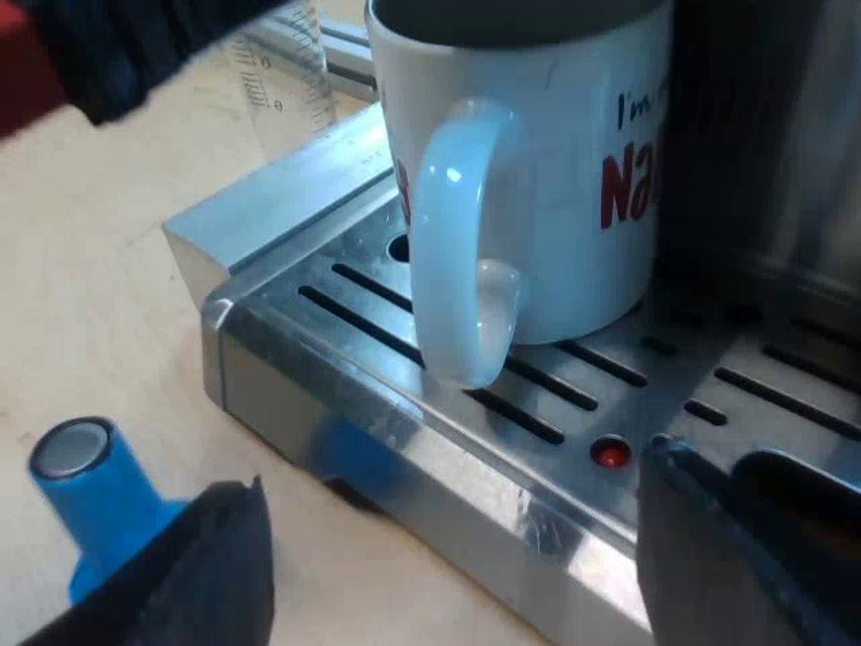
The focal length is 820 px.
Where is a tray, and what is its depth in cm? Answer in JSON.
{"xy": [337, 390], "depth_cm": 25.3}
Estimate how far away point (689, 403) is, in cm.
22.8
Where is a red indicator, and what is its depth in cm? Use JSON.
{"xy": [611, 454], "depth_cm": 21.9}
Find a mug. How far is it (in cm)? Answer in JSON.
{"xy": [565, 162], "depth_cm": 21.0}
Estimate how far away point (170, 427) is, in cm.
32.6
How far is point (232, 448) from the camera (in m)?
0.313
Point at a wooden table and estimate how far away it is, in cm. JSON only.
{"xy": [94, 310], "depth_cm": 39.1}
